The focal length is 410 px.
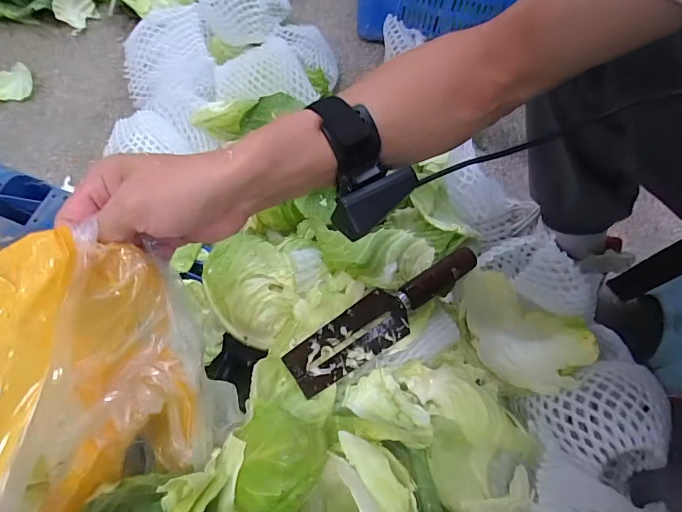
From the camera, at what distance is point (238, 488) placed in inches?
12.40

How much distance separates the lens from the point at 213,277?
1.515ft

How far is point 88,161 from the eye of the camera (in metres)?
0.75

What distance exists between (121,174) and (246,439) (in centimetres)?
23.1

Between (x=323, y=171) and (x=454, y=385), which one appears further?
(x=454, y=385)

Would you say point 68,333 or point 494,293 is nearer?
point 68,333

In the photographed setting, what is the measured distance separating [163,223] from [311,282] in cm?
22.8

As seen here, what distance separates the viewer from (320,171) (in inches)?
11.60

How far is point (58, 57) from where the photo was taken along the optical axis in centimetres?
84.5

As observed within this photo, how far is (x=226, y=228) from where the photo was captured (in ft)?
0.92

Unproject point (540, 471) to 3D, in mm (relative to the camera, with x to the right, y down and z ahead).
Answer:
(177, 193, 370)

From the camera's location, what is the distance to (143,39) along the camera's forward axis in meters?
0.79

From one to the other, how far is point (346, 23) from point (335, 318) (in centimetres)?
75.8

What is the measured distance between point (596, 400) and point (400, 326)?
8.27 inches

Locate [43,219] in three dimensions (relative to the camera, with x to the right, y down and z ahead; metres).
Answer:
(-0.409, -0.050, 0.537)

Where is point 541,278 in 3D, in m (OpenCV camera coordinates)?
(0.221, 0.026, 0.470)

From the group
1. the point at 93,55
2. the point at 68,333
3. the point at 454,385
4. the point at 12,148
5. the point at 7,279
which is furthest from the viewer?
the point at 93,55

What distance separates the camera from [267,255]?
465 millimetres

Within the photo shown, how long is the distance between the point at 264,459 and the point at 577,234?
1.717ft

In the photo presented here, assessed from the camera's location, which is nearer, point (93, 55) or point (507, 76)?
point (507, 76)

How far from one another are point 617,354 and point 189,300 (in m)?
0.55

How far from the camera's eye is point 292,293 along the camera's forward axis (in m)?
0.45

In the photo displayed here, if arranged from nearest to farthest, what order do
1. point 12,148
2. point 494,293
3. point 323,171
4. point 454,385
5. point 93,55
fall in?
1. point 323,171
2. point 454,385
3. point 494,293
4. point 12,148
5. point 93,55
